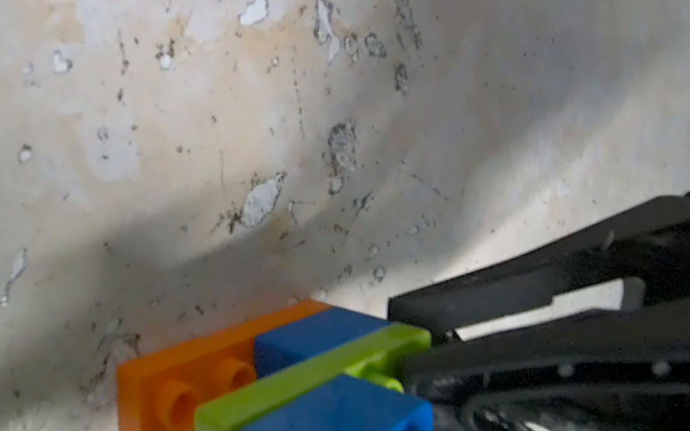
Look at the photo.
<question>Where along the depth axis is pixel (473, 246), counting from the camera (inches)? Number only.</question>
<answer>8.7</answer>
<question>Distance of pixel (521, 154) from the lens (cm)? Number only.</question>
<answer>24.4</answer>
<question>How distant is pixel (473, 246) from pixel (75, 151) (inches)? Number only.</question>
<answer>6.0</answer>
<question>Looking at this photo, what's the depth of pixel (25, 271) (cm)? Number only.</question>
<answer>9.8</answer>
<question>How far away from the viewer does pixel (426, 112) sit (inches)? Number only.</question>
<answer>7.5</answer>
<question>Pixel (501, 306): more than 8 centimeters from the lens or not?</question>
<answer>yes</answer>
